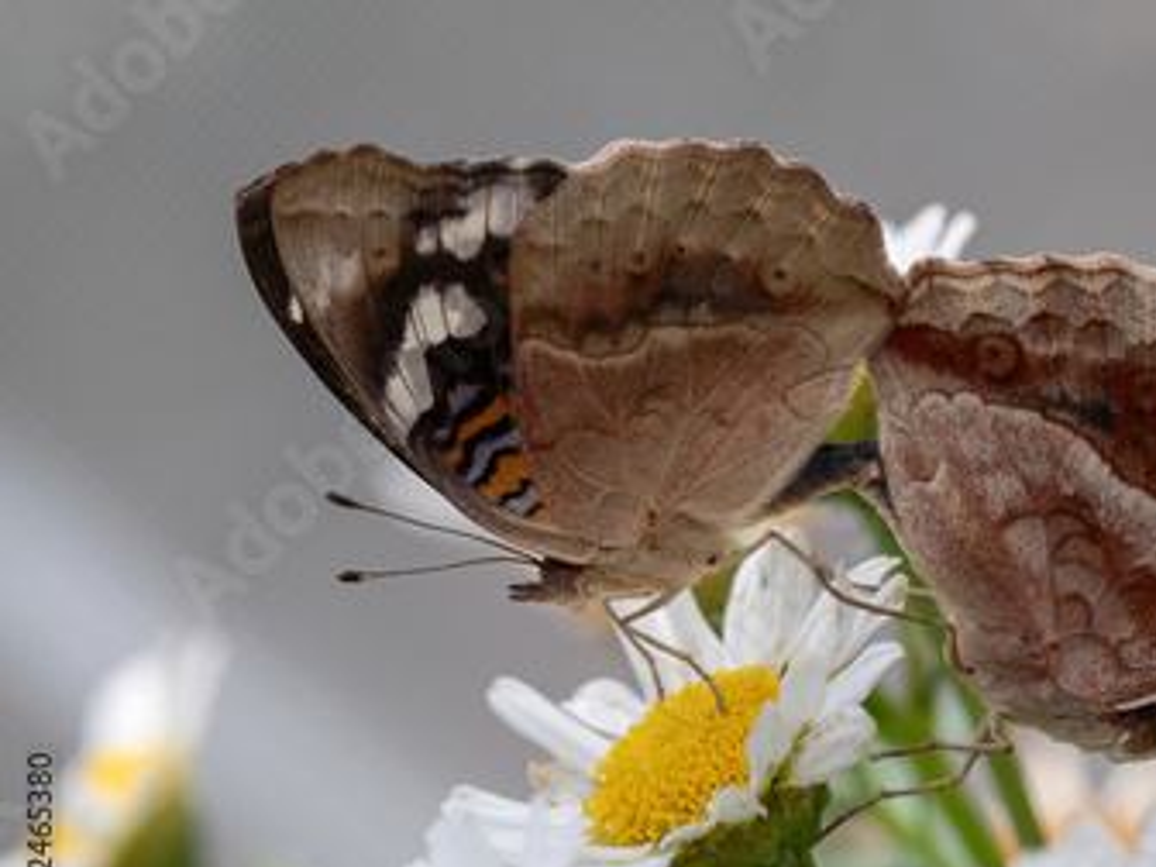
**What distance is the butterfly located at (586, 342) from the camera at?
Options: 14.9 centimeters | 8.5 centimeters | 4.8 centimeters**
14.9 centimeters

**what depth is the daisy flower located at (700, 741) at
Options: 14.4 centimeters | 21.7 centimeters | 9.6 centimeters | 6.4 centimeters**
14.4 centimeters

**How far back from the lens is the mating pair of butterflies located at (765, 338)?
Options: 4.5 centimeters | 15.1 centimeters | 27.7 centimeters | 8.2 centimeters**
15.1 centimeters

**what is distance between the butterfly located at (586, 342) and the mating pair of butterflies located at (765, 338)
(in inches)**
0.4 inches

